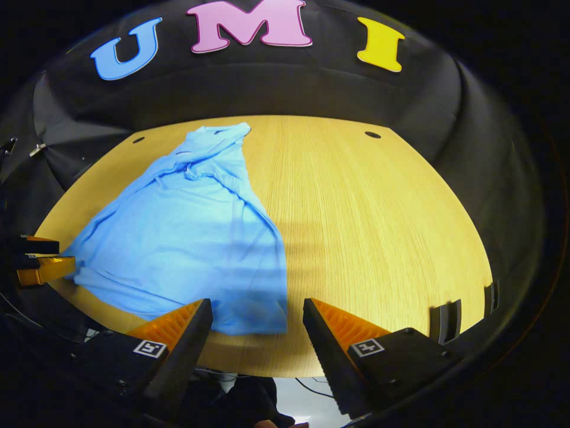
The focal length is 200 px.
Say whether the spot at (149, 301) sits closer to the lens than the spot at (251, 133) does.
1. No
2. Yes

2

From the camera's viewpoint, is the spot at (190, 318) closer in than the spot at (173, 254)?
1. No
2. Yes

2

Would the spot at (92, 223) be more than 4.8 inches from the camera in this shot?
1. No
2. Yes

2

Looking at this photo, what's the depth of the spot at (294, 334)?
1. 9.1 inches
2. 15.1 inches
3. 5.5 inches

3

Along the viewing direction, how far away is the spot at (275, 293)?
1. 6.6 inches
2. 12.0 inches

1

